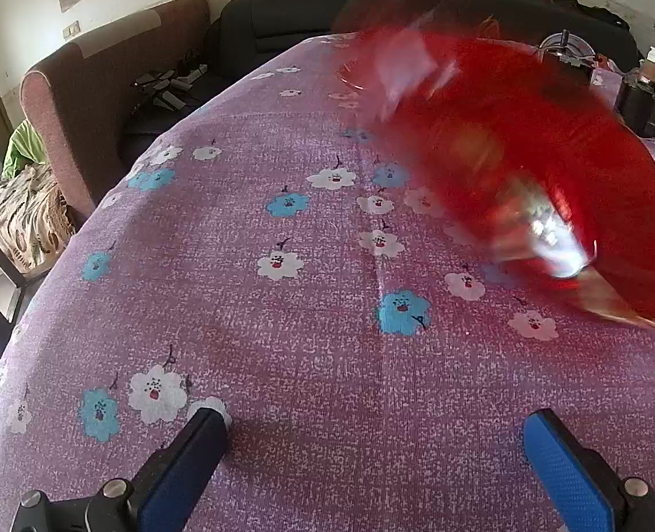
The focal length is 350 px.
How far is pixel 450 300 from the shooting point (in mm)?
139

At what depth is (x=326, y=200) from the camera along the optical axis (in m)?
0.192

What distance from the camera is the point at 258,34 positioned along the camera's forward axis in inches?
49.09

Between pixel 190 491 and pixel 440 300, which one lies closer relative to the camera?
pixel 190 491

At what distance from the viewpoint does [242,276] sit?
159 mm

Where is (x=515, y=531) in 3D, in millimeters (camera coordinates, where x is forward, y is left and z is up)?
(74, -56, -81)

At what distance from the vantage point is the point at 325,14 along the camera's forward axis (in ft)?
3.825

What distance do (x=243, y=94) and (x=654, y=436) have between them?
16.08 inches

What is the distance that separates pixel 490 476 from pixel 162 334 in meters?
0.139

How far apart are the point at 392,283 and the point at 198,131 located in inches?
8.65

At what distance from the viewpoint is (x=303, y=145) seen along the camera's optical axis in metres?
0.236

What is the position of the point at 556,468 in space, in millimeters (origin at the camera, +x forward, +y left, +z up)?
(67, -60, -53)

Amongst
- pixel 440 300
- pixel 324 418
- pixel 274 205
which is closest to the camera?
pixel 324 418

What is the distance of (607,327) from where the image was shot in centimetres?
11.7

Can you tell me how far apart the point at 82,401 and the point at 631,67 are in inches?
70.87

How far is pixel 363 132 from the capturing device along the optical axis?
24.4 centimetres
